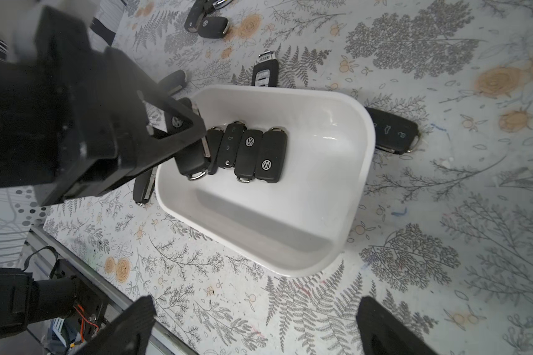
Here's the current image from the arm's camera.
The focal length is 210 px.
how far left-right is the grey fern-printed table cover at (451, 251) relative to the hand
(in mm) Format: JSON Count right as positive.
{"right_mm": 171}
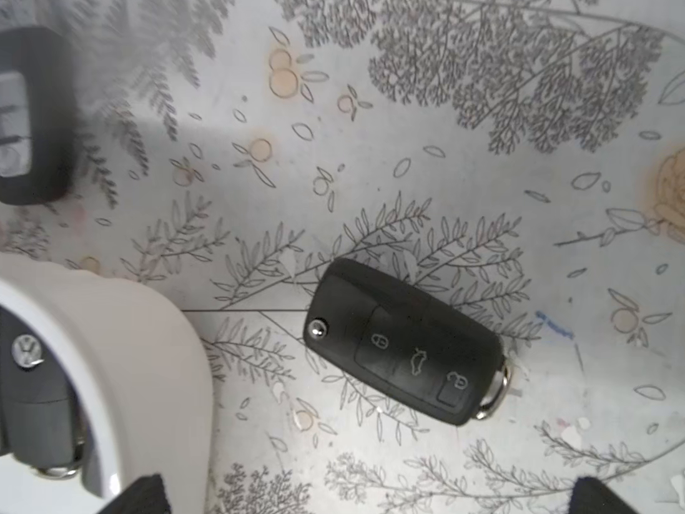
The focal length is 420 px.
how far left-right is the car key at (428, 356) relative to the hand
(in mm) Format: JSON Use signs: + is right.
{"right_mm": 19}
